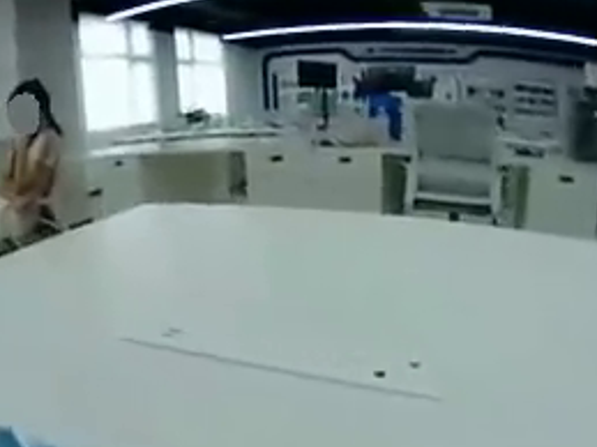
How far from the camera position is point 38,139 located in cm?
199.1

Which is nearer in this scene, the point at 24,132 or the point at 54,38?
the point at 24,132

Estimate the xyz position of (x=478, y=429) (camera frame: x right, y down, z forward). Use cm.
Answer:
(12.8, 13.6, 29.6)

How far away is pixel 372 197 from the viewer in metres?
2.525

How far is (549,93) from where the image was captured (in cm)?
614.6

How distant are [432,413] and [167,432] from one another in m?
0.187

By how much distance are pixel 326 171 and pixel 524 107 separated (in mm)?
5089

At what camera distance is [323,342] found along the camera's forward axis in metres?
0.428

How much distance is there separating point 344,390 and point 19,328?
359 millimetres

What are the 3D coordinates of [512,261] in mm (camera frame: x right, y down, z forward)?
(320, 45, 673)

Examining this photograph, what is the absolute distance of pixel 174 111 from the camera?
6.274 meters

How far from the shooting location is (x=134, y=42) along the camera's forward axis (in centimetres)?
588.2

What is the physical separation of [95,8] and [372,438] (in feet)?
20.436

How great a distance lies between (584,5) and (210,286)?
660.2 cm

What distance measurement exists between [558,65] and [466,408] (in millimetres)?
7209

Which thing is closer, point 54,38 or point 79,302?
point 79,302

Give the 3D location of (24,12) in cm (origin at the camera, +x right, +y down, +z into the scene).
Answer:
(-237.2, -205.0, 360.5)

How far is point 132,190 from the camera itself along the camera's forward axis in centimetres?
314.4

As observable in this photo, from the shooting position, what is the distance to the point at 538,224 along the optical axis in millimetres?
2254

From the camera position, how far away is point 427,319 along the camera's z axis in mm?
474

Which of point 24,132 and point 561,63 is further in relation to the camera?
point 561,63

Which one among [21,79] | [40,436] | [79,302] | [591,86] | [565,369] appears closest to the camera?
[40,436]

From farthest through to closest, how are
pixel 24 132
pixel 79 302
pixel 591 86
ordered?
pixel 591 86 > pixel 24 132 > pixel 79 302
